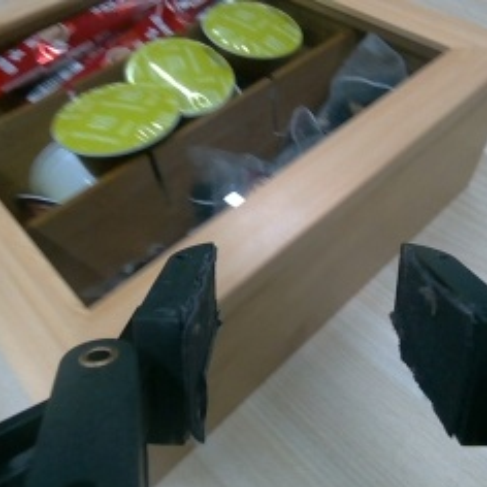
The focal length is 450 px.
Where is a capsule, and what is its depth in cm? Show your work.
Location: (114, 114)
Opposite edges: (52, 120), (178, 120)
Size in the image = 178 - 52 = 126 px
Real size ≈ 5.5 cm
Distance = focal length · real size / size in the image = 450 · 5.5 / 126 = 19.6 cm
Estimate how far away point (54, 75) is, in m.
0.24
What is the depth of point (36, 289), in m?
0.13
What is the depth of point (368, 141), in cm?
16.1
